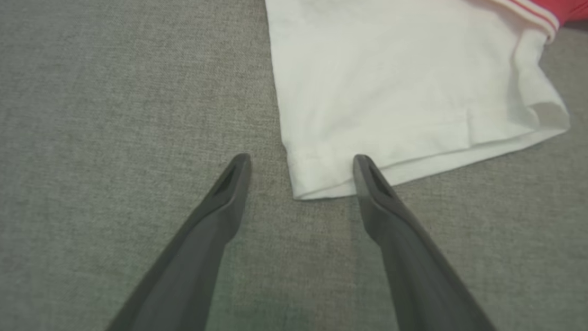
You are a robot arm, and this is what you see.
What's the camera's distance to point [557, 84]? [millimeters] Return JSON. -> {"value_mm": 120}
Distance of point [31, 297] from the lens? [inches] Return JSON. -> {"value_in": 3.8}
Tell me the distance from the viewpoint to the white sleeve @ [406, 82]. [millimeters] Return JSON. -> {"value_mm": 117}
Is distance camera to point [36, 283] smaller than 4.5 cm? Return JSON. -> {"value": false}
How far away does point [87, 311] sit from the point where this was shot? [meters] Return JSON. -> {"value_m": 0.095}
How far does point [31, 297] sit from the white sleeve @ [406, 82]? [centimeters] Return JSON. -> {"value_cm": 17.7}
